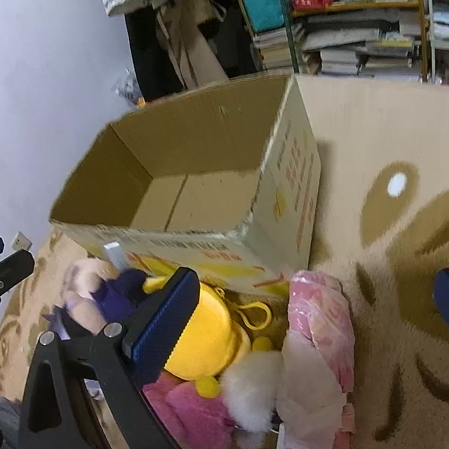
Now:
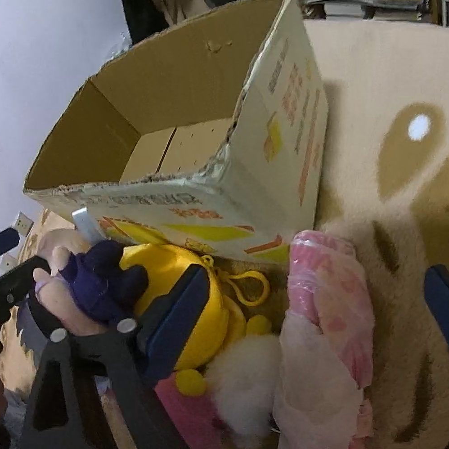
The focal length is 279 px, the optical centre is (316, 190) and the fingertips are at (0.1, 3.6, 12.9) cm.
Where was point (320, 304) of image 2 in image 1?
[313, 325]
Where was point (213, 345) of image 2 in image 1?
[225, 358]
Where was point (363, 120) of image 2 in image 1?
[350, 177]
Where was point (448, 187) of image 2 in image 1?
[418, 235]
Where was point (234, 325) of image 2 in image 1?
[241, 345]
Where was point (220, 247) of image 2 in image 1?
[231, 281]
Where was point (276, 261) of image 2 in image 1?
[277, 294]
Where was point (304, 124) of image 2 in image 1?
[301, 187]
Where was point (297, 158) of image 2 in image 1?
[296, 214]
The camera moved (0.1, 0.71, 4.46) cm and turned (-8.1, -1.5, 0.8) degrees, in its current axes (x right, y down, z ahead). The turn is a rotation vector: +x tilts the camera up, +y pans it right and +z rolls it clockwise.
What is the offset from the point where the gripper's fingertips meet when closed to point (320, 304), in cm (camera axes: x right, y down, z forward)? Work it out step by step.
Same point in image 1: (313, 325)
Lens distortion: too large to triangulate
Estimated depth ≈ 11.7 cm
Right of the camera ≈ 0.1 cm
Down from the camera ≈ 5.1 cm
From the fingertips = (right, down, depth) − fingertips = (0.1, 5.1, 11.7) − (0.1, 3.6, 12.9) = (0.0, 1.5, -1.2) cm
If I closed now, would that point be between the fingertips? maybe
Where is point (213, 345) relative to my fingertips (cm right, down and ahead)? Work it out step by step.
Same point in image 1: (225, 358)
Lens distortion: too large to triangulate
Estimated depth ≈ 13.6 cm
Right of the camera ≈ -6.0 cm
Down from the camera ≈ 9.0 cm
From the fingertips = (right, down, depth) − fingertips = (-6.0, 9.0, 13.6) − (0.1, 3.6, 12.9) = (-6.1, 5.4, 0.7) cm
If I closed now, would that point be between the fingertips? no
